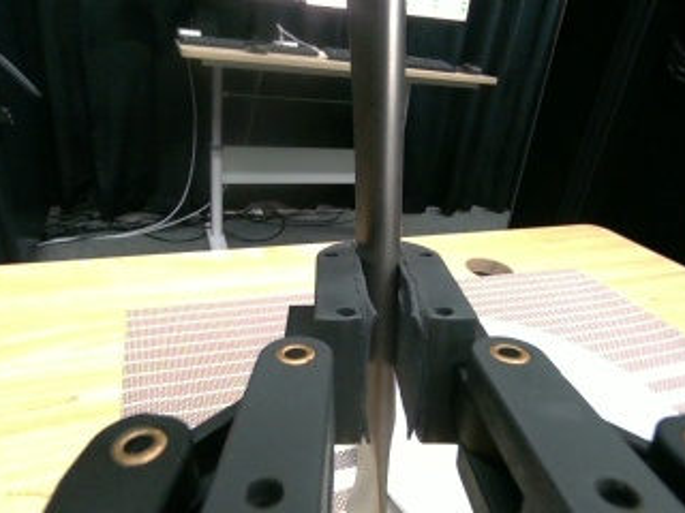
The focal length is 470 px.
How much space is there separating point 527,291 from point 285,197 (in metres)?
1.814

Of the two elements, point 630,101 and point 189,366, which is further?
point 630,101

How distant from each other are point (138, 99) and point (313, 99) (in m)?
0.678

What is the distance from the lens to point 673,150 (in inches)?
50.30

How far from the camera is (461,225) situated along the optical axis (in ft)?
7.842

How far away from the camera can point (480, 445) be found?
0.071 metres

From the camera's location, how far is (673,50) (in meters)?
1.269

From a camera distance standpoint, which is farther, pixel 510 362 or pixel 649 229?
pixel 649 229

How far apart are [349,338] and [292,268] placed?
362 mm

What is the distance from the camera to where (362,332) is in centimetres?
7.8

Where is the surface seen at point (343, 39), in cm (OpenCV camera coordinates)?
(0.3, -86.5, 184.9)

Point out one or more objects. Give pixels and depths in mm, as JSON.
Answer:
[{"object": "slim metal utensil", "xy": [377, 129], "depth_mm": 87}]

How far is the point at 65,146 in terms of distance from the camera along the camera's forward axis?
170.5 cm

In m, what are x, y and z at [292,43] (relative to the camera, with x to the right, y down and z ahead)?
(-0.170, -0.716, 1.556)

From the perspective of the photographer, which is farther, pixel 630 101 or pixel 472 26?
pixel 472 26

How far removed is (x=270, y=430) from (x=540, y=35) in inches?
101.93

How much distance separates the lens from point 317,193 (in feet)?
7.260

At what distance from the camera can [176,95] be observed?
68.94 inches
